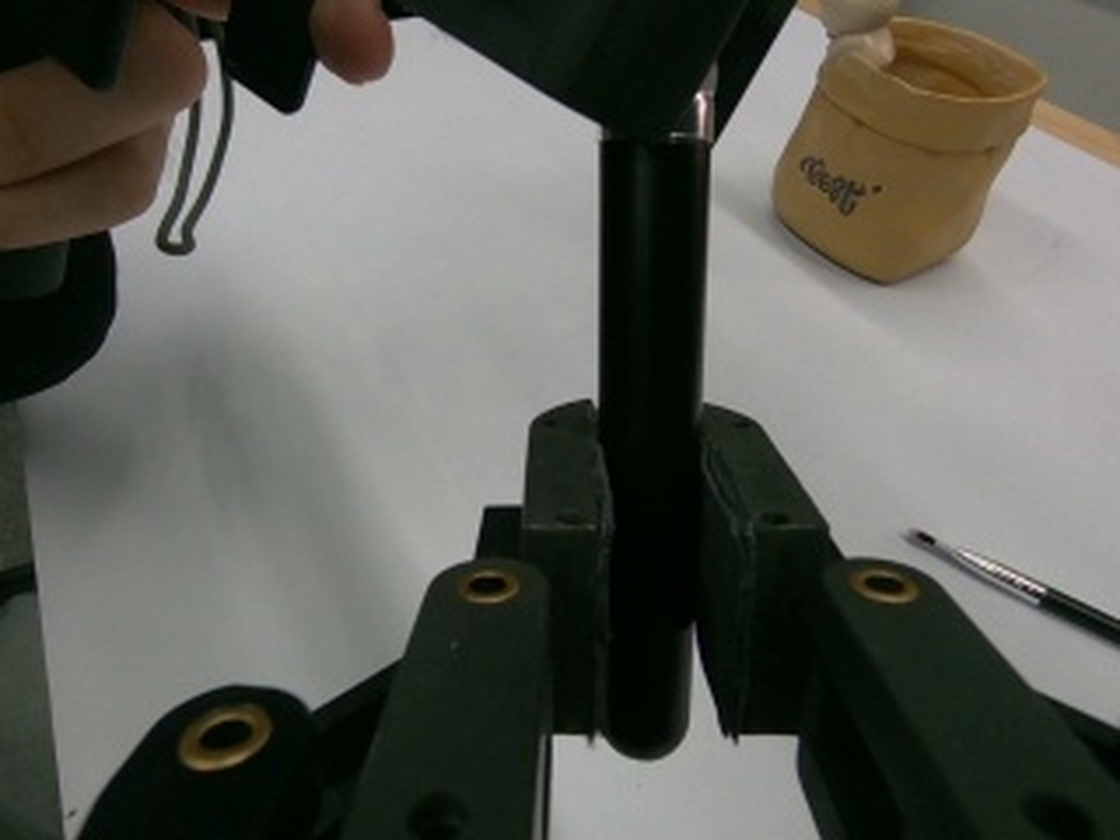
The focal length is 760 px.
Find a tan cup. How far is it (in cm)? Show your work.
Position in the image: (911, 127)
Edge pixels: (808, 99), (990, 190)
Apparent size = √((990 − 808)² + (190 − 99)²) = 203 px
Physical size ≈ 7.7 cm
Distance = focal length × physical size ÷ apparent size = 760 × 7.7 ÷ 203 = 28.8 cm
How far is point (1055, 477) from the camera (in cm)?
24.1
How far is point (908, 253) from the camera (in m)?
0.298
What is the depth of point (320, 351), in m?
0.261
